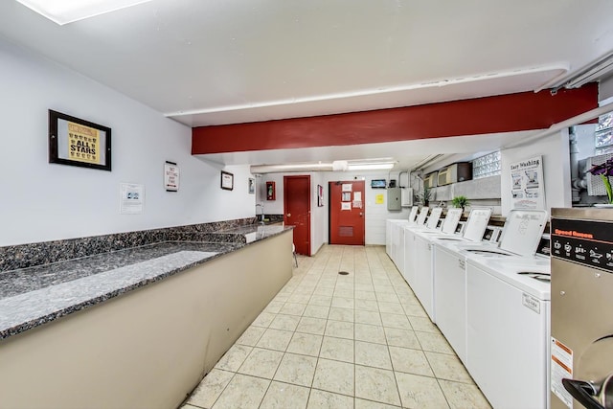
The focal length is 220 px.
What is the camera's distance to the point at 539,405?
37.8 inches

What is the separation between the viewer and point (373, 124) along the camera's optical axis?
208cm

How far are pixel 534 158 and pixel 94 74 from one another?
3573 millimetres

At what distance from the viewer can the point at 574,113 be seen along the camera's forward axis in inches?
66.1

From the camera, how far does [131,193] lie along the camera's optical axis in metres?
1.82

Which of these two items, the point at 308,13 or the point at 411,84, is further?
the point at 411,84

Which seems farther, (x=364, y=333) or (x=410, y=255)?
(x=410, y=255)

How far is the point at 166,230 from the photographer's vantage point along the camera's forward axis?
7.05 feet

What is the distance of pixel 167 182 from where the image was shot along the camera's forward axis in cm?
218

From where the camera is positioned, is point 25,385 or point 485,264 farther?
point 485,264

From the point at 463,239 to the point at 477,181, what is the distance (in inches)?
56.8

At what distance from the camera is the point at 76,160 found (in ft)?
4.78

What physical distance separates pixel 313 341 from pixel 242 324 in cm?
70

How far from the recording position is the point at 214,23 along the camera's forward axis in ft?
3.52

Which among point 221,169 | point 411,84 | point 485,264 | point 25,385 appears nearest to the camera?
point 25,385

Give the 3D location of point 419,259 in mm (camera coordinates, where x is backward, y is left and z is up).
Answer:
(-2742, -1417, -688)

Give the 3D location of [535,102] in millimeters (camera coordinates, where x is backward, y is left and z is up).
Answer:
(-1743, -1836, 813)

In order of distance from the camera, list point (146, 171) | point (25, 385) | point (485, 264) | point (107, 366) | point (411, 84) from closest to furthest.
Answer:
1. point (25, 385)
2. point (107, 366)
3. point (485, 264)
4. point (411, 84)
5. point (146, 171)

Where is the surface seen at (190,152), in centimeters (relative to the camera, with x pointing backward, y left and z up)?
(-252, 135, 60)

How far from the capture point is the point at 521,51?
1.27m

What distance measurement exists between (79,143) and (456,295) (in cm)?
298

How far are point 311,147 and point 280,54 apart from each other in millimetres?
1023

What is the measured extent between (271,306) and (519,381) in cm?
223
